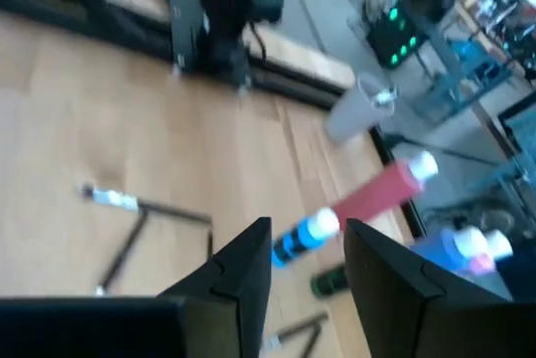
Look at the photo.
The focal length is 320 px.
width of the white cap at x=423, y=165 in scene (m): 0.03
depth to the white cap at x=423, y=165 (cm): 39
